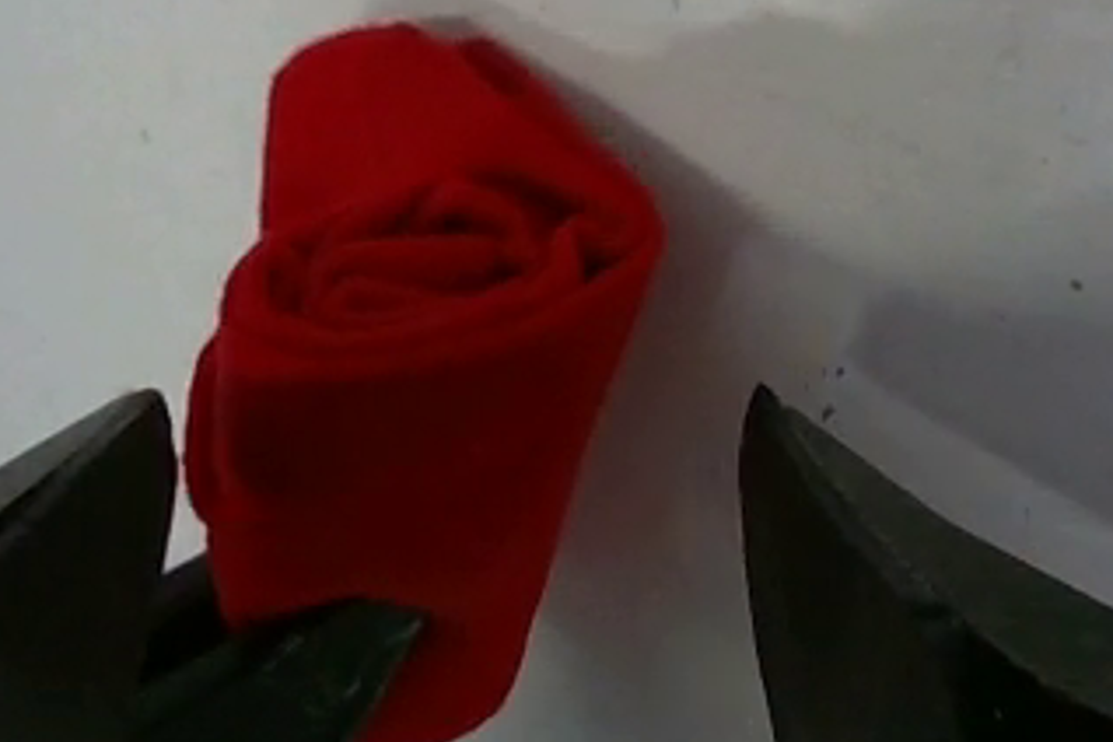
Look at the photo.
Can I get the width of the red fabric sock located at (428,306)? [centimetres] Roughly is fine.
about 4 cm
